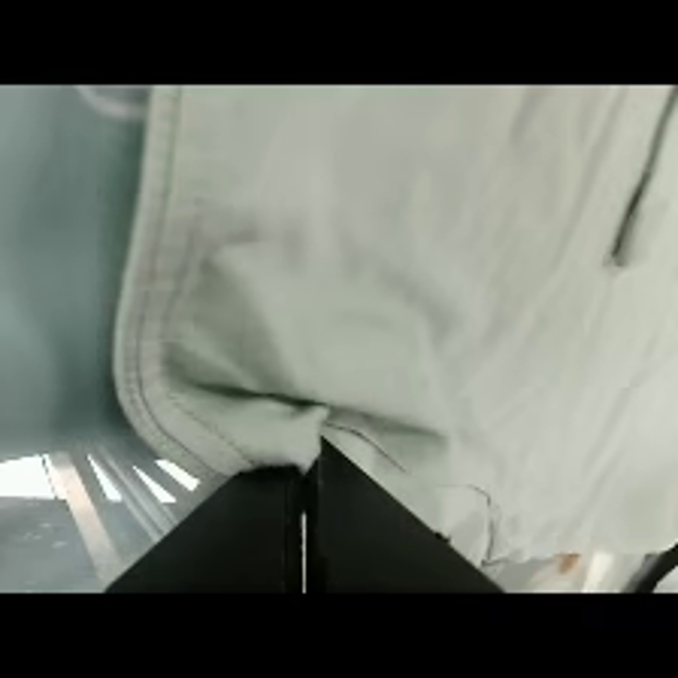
Prompt: please estimate depth for pixel (43, 116)
Response: About 10.3 cm from the camera.

Prompt: Is pixel (37, 171) less than 14 cm out from the lens? (yes/no)
Response: yes

Prompt: How far do you reckon pixel (22, 216) is from pixel (113, 107)?
Response: Roughly 2.1 cm in a straight line.

Prompt: How far off is pixel (59, 210) from pixel (43, 116)?
Response: approx 1.5 cm

Prompt: How far does the camera sit from pixel (65, 167)?
Response: Depth: 10.9 cm.

